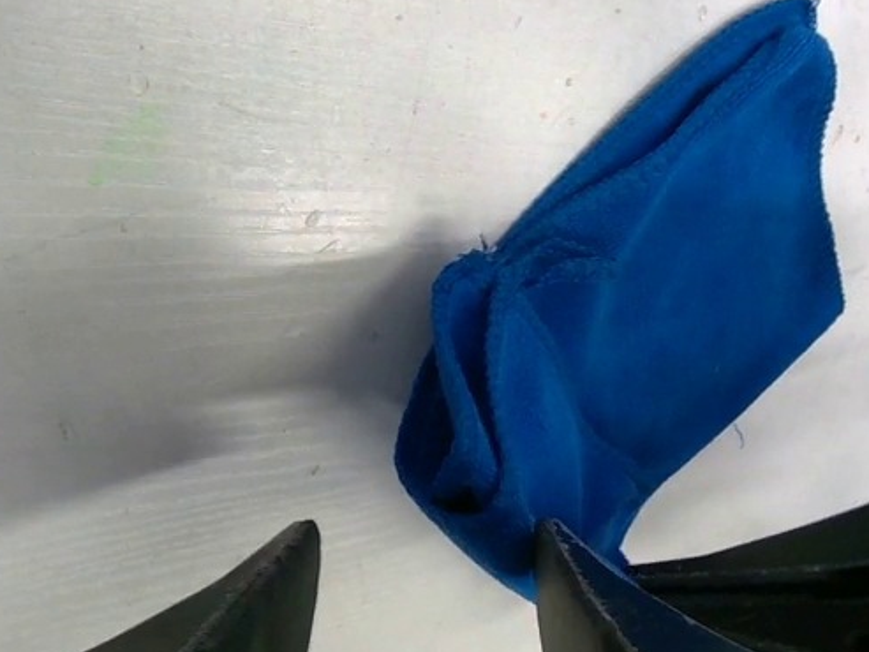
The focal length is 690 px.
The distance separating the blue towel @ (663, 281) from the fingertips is 12.6 centimetres.
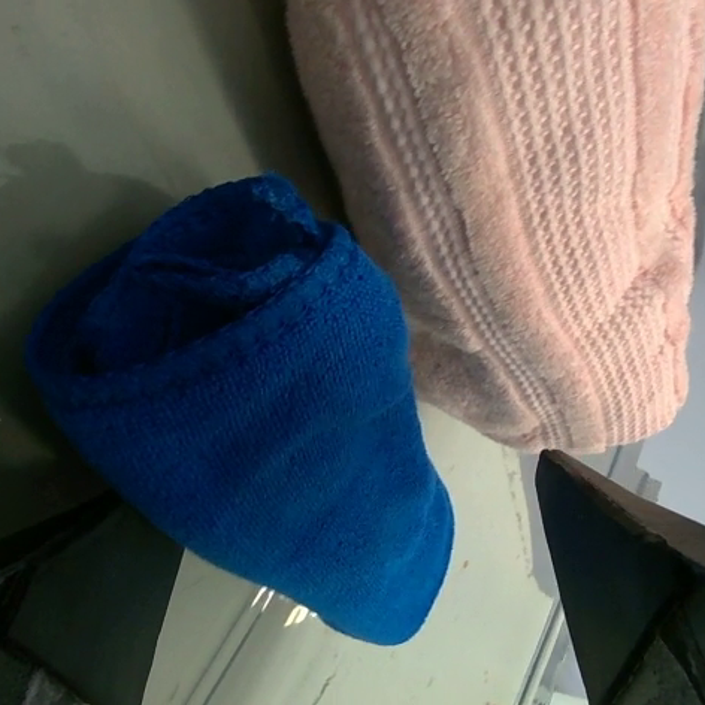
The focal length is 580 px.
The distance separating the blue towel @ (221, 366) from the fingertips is 6.8 centimetres.
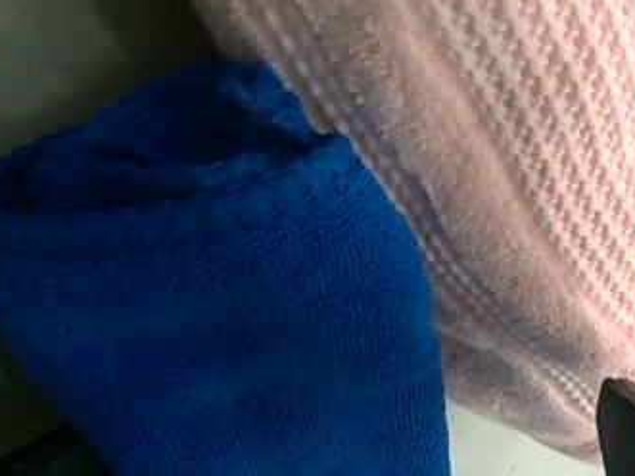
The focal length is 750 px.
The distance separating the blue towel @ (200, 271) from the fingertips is 6.0 centimetres.
